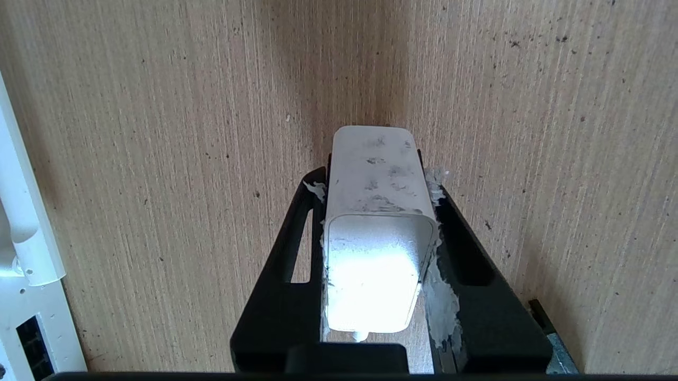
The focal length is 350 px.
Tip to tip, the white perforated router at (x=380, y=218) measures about 6.9 cm.
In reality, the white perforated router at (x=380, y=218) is 3.0 cm wide.
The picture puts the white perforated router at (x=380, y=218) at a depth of 9.0 cm.
